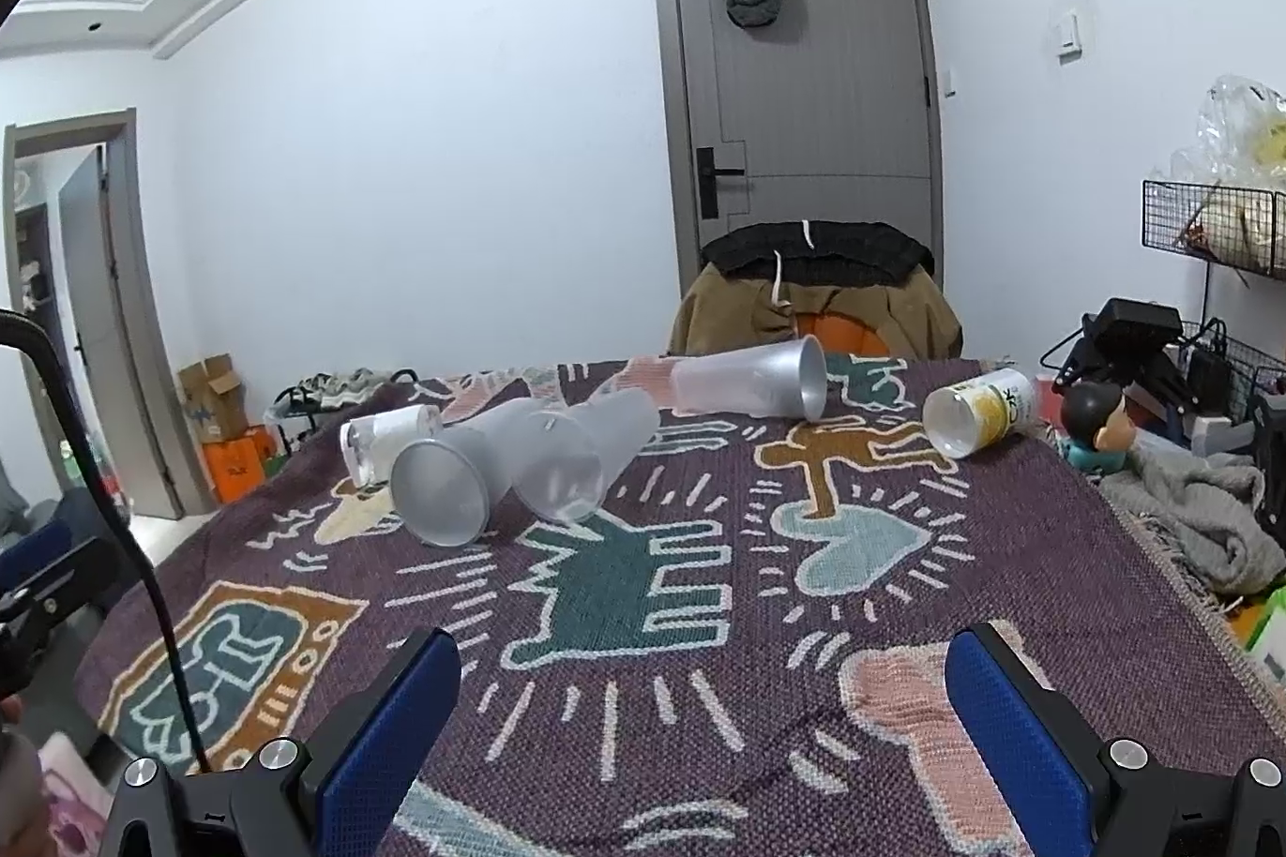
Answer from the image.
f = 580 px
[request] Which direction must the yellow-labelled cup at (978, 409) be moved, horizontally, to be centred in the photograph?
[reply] left
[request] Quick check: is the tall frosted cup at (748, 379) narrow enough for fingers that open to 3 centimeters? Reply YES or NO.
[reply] NO
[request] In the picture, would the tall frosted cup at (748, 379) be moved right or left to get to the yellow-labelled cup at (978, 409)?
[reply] right
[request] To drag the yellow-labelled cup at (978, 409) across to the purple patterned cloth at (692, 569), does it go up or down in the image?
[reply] down
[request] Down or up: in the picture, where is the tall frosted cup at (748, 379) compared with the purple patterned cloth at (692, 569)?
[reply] up
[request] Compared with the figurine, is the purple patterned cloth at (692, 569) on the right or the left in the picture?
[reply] left
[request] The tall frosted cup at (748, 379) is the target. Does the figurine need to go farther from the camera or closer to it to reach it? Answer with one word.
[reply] farther
